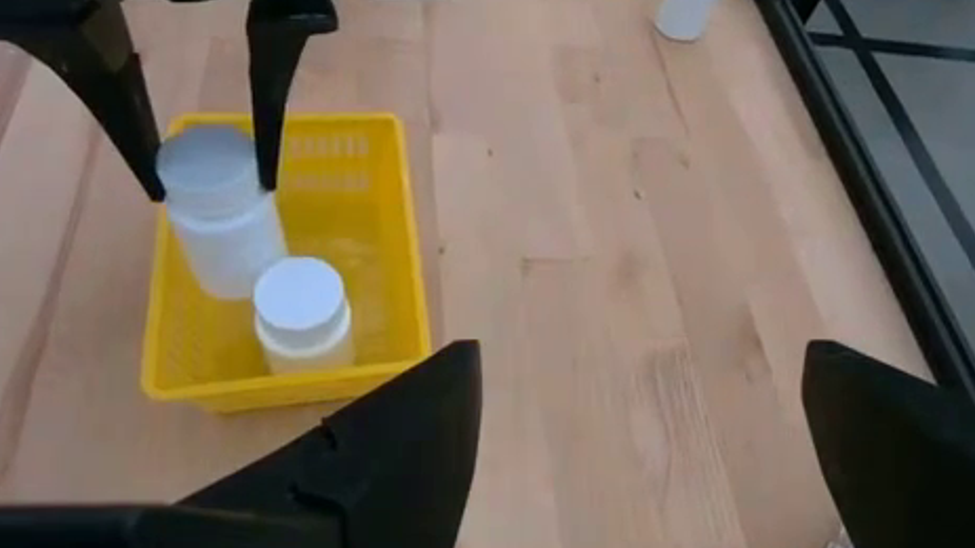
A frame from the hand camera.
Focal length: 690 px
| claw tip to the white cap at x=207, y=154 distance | 21.1cm |
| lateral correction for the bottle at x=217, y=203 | left |
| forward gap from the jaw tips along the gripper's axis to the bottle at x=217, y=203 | 14.4cm |
